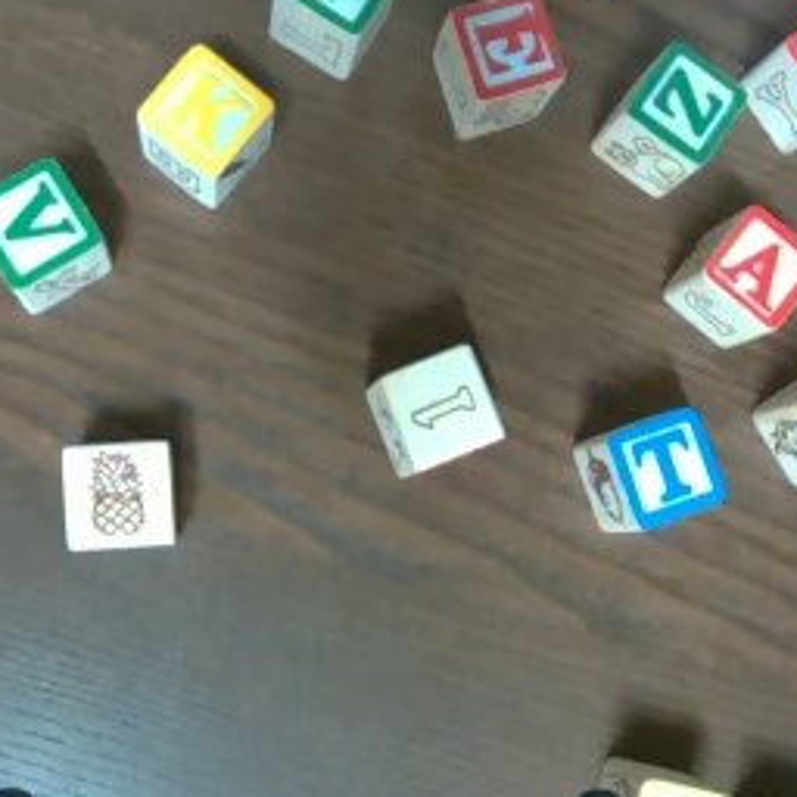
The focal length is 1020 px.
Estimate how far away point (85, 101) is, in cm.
32.5
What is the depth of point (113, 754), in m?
0.316
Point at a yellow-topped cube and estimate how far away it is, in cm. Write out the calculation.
Pixel: (207, 113)
Edge pixels: (168, 172), (245, 78)
Span in the image = √((245 − 168)² + (172 − 78)²) = 122 px
Physical span ≈ 3.5 cm
Depth = focal length × physical span / span in the image = 1020 × 3.5 / 122 = 29.3 cm
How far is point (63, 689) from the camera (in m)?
0.315
